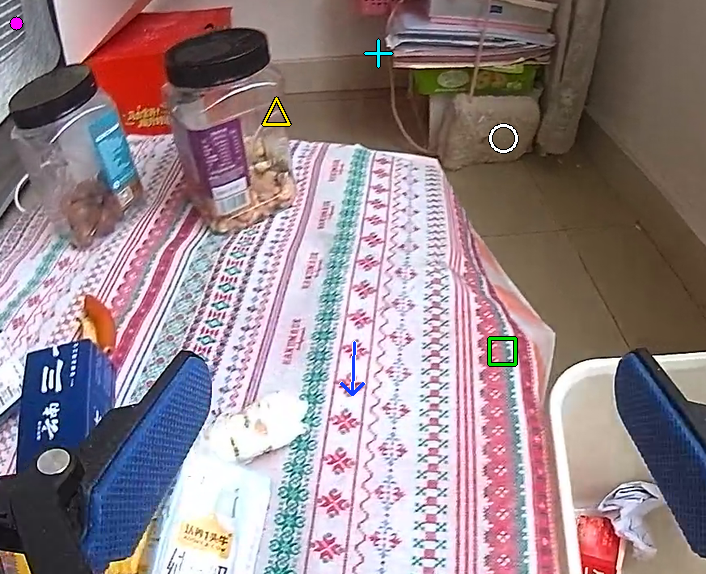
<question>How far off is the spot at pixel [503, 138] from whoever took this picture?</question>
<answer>Approx. 93.0 cm</answer>
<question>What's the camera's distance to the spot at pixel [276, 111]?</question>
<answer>Approx. 40.9 cm</answer>
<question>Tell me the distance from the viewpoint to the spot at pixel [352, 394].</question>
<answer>Approx. 33.0 cm</answer>
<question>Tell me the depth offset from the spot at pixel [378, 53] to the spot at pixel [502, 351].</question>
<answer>Approx. -86.1 cm</answer>
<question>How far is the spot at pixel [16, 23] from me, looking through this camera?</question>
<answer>Approx. 80.2 cm</answer>
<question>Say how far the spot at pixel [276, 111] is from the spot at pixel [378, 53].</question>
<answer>Approx. 93.4 cm</answer>
